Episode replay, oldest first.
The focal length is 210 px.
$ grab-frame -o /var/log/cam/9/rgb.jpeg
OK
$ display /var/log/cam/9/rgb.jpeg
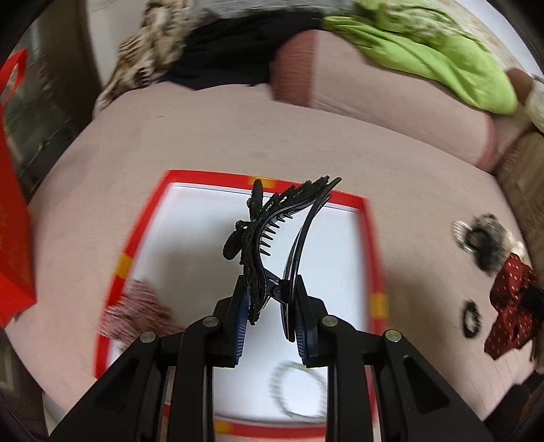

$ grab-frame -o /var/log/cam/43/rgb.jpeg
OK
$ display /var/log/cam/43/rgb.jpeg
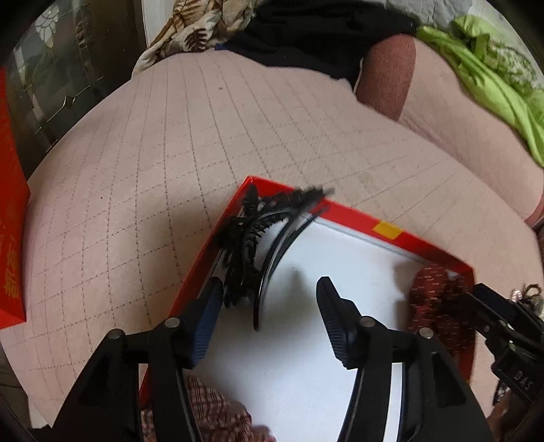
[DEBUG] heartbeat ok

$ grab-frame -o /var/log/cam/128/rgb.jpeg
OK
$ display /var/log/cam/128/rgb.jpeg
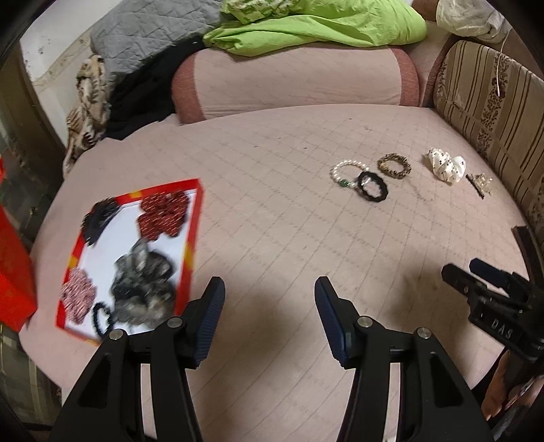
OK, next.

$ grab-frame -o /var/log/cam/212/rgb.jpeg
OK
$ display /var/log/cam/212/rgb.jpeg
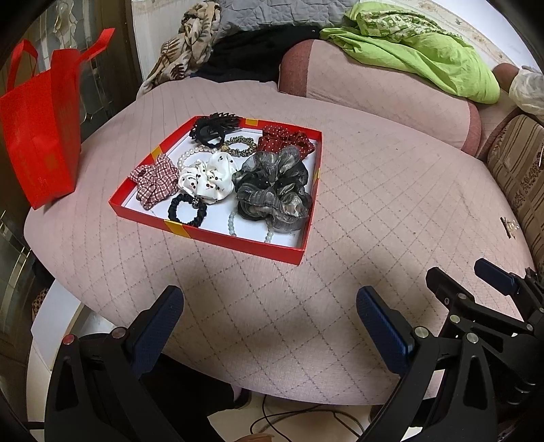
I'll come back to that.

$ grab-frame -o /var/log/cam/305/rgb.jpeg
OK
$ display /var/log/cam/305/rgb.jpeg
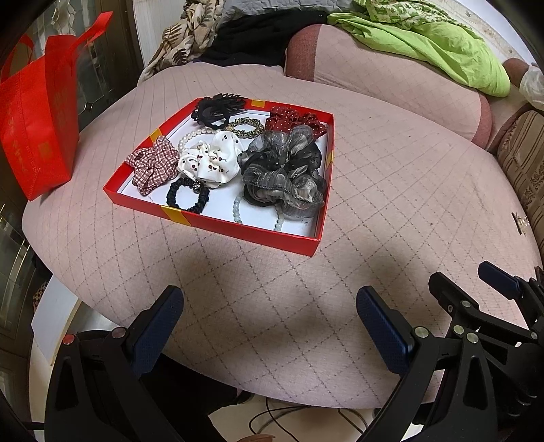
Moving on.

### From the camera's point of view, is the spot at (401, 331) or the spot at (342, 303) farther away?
spot at (342, 303)

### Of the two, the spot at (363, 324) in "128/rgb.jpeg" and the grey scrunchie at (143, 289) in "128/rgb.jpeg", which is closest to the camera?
spot at (363, 324) in "128/rgb.jpeg"

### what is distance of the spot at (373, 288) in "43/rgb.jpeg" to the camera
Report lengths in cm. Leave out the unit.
15.1

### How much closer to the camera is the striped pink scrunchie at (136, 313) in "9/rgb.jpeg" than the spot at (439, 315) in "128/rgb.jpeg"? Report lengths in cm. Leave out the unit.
3.0

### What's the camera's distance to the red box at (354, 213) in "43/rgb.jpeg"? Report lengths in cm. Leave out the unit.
15.9

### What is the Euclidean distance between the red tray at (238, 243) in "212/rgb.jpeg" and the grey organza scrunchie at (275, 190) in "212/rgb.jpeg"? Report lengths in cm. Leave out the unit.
7.1

